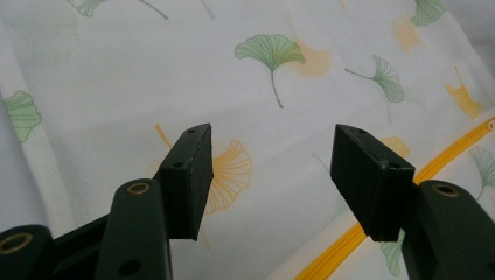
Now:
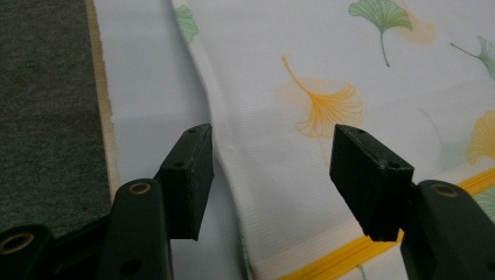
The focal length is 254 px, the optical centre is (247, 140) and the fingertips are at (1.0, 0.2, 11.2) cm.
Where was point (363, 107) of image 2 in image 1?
[252, 164]
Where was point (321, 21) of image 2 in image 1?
[203, 72]
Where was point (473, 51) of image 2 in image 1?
[368, 73]
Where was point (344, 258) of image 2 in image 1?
out of view
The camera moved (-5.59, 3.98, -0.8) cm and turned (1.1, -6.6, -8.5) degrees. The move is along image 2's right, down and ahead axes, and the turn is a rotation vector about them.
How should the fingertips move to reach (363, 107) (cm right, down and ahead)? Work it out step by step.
Same point in image 1: (252, 164)
Lens distortion: small
Without the rotation = (252, 164) rotated by (-1.1, 6.6, 8.5) degrees = (277, 172)
Disparity in x = 277 - 363 = -86 px
Pixels from centre = 277 - 247 = 30 px
Depth = (focal length · move right - pixels from centre · move ahead) / disparity = (254 · (-5.59) - 30 · (-0.8)) / (-86) = (-1419.86 - (-24)) / (-86) = -1395.86 / (-86) = 16.2 cm
Right of the camera = (x - centre x) · depth / focal length = (363 - 247) · 16.2 / 254 = 7.4 cm
Down from the camera = (y - centre y) · depth / focal length = (107 - 140) · 16.2 / 254 = -2.1 cm
Offset = (right, down, depth) - fingertips = (7.4, -2.1, 16.2) - (1.0, 0.2, 11.2) = (6.4, -2.3, 5.0) cm
Between the fingers? no
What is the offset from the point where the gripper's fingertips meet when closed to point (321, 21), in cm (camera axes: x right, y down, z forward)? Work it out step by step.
Same point in image 1: (203, 72)
Lens distortion: small
Without the rotation = (203, 72) rotated by (-1.1, 6.6, 8.5) degrees = (243, 74)
Disparity in x = 243 - 321 = -78 px
Pixels from centre = 243 - 247 = -4 px
Depth = (focal length · move right - pixels from centre · move ahead) / disparity = (254 · (-5.59) - (-4) · (-0.8)) / (-78) = (-1419.86 - 3.2) / (-78) = -1423.06 / (-78) = 18.2 cm
Right of the camera = (x - centre x) · depth / focal length = (321 - 247) · 18.2 / 254 = 5.3 cm
Down from the camera = (y - centre y) · depth / focal length = (21 - 140) · 18.2 / 254 = -8.5 cm
Offset = (right, down, depth) - fingertips = (5.3, -8.5, 18.2) - (1.0, 0.2, 11.2) = (4.3, -8.7, 7.0) cm
Between the fingers? no
